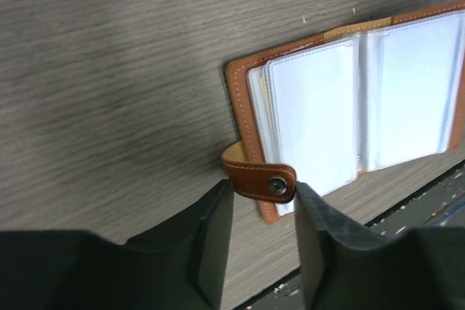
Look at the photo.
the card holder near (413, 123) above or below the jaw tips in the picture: above
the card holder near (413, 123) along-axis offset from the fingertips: 5.3 centimeters
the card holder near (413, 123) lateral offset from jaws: 10.0 centimeters to the right
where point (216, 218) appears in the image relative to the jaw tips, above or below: below
